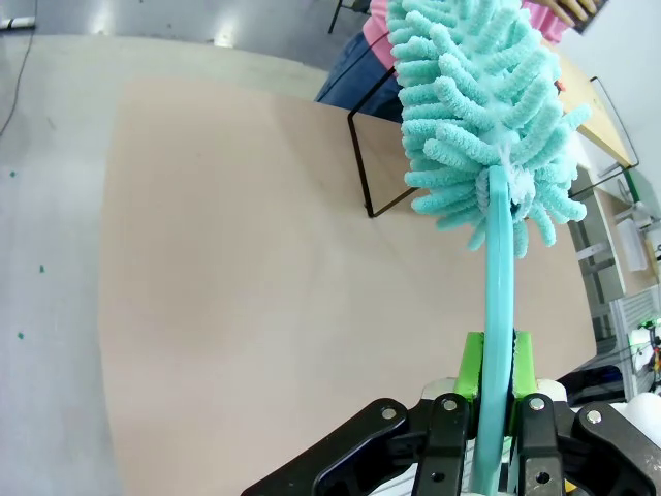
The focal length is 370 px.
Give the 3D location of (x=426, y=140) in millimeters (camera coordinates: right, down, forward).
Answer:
(39, -57, 157)

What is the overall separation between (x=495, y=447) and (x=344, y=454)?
0.182ft

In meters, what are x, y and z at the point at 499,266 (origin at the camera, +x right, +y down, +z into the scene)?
(0.058, 0.000, 0.126)

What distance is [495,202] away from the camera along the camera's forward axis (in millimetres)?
135

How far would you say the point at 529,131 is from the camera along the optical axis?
13.6 cm

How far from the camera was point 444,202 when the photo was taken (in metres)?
0.160

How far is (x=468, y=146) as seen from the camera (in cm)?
13.6

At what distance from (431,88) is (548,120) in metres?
0.055

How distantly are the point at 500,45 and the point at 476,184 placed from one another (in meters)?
0.077

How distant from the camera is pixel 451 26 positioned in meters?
0.158

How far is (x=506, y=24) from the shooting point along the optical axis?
142 mm

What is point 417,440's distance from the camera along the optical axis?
102 mm

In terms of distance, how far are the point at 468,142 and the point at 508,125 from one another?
2.3 cm

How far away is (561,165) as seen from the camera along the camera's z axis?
0.151 m

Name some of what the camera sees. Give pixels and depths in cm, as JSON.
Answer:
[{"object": "teal fluffy duster", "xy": [475, 115], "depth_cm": 13.9}]
